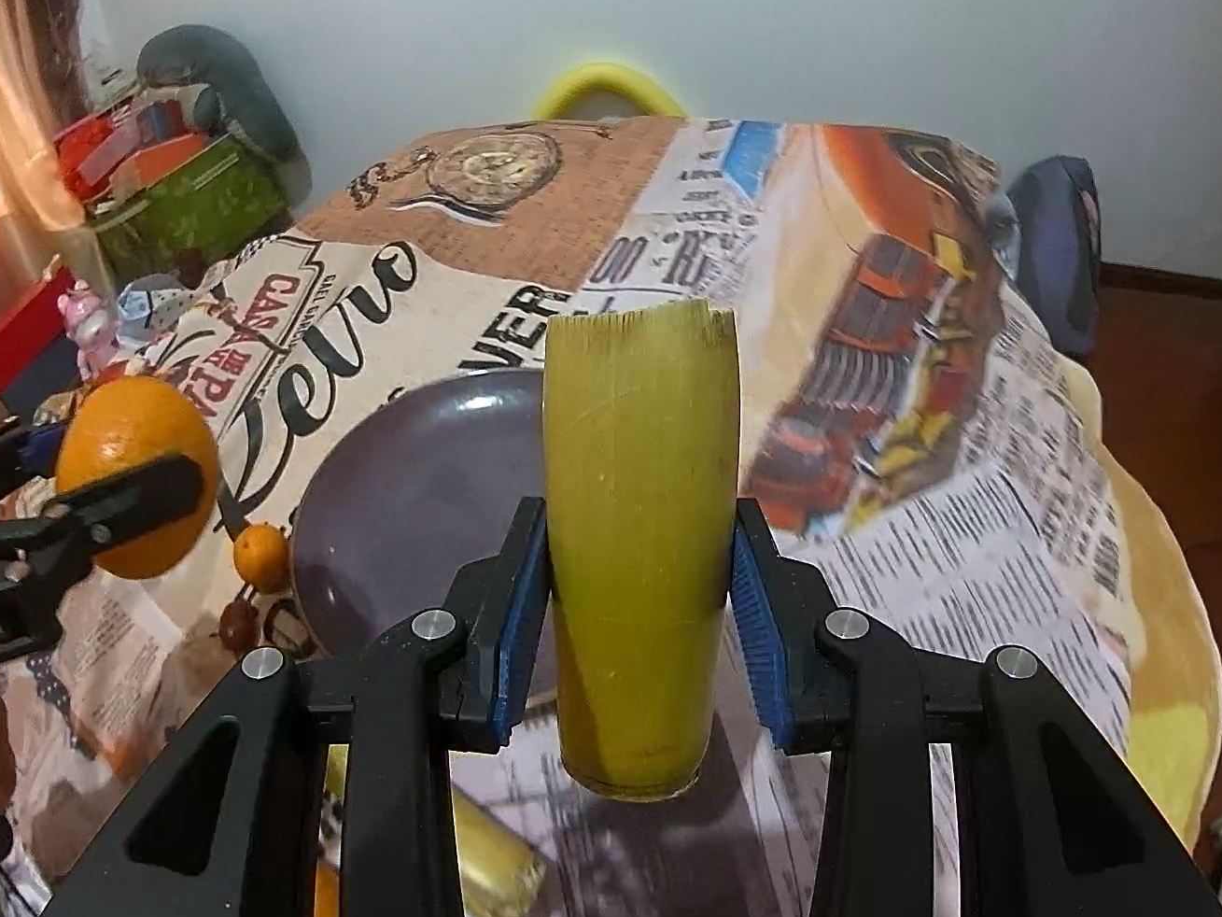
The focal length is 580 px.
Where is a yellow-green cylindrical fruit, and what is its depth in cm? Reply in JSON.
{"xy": [641, 391], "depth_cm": 9.3}
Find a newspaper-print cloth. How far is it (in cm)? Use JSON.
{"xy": [917, 455], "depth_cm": 26.4}
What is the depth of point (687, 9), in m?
1.05
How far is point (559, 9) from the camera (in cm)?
107.9
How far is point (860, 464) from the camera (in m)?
0.27
